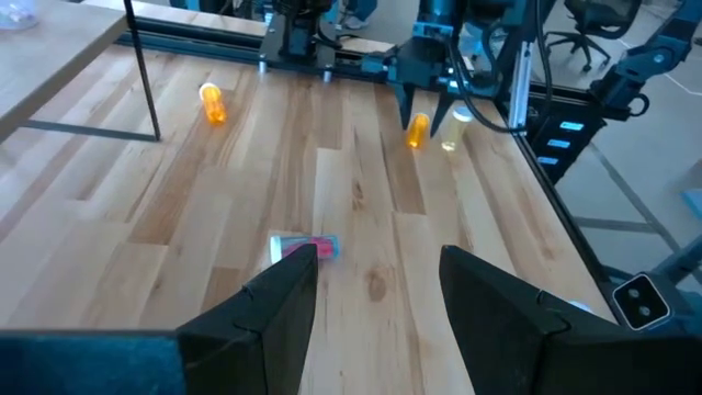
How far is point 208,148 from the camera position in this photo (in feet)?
1.433

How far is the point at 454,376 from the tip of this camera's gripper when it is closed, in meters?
0.240

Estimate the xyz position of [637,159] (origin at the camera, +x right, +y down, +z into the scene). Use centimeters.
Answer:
(189.6, -27.2, 234.2)

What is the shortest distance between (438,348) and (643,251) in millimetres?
1960

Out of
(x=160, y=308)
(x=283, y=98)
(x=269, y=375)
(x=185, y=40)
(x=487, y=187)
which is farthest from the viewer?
(x=185, y=40)

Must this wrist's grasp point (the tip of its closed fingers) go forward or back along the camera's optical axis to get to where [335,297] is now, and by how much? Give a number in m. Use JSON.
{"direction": "forward", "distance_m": 0.219}

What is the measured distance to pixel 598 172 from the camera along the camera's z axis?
2142mm

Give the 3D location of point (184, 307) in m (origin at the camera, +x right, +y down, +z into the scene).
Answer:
(-0.142, 0.090, 0.297)

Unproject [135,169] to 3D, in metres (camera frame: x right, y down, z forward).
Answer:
(-0.242, -0.034, 0.392)

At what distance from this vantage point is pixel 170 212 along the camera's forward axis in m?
0.361

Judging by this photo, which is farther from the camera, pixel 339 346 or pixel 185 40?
pixel 185 40

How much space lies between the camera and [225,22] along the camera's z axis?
0.679 meters

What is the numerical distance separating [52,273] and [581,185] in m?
2.330

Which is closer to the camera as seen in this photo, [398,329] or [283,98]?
[398,329]

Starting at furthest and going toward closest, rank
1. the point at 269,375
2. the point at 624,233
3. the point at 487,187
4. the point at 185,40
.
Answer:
the point at 624,233 → the point at 185,40 → the point at 487,187 → the point at 269,375

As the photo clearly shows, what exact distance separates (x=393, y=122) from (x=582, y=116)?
0.402m

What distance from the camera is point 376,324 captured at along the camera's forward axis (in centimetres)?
31.8

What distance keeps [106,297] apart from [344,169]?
281 mm

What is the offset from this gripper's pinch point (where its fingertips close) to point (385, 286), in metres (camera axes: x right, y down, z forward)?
(0.021, 0.065, 0.237)

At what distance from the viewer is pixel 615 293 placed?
36.5cm

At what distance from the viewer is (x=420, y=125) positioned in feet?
1.705

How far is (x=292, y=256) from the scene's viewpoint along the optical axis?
0.095m

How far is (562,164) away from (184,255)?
0.752 meters

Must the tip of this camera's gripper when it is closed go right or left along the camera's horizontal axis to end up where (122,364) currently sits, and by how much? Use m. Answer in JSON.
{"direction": "left", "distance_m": 0.033}

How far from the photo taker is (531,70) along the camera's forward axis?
58.5 cm

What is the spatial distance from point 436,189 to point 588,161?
7.334 ft
